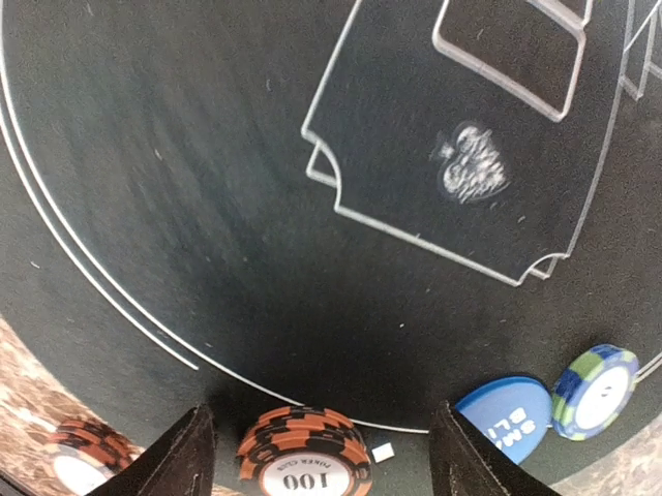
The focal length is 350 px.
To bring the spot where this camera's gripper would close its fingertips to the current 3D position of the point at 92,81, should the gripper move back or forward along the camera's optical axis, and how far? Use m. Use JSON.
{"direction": "back", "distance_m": 0.019}

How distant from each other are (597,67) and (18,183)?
0.183m

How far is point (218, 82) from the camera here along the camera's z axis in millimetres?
77

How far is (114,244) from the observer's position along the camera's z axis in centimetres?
8.5

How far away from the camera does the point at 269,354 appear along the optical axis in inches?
3.69

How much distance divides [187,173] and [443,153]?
6.4 centimetres

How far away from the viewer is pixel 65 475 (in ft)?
0.299

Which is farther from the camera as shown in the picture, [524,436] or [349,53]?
[524,436]

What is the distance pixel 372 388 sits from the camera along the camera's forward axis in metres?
0.098

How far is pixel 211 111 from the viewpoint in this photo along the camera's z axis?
0.258ft

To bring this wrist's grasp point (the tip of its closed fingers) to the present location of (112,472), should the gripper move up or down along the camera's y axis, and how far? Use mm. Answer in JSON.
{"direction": "down", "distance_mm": 27}

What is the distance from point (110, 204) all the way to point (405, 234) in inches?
3.07

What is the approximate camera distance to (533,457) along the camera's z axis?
0.366 feet

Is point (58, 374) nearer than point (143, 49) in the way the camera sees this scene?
No

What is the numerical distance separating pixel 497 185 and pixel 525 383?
66 mm

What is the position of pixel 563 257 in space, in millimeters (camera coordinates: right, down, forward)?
(74, 3, 92)

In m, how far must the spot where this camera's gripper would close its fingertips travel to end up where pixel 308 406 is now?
0.008

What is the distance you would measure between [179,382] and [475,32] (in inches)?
5.10

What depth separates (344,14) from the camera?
74 millimetres

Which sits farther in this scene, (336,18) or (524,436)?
(524,436)

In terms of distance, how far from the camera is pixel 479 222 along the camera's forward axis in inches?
3.46

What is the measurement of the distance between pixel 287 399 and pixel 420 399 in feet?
0.133

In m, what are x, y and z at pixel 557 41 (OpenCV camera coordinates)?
(0.070, -0.061, 0.076)

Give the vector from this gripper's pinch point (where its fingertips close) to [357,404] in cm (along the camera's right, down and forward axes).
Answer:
(1.0, -0.5, 0.5)

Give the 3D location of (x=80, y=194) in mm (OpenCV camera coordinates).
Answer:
(-66, -15, 81)
